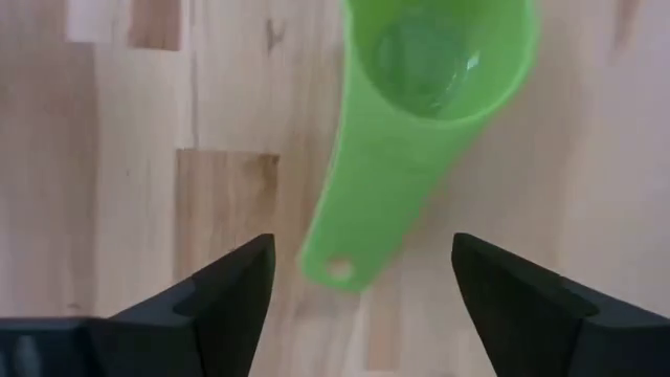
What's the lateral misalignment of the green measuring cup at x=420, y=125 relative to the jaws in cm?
1.6 right

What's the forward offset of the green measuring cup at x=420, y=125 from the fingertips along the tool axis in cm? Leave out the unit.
1.1

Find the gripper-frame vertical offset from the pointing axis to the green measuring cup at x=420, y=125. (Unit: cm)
3.9 up

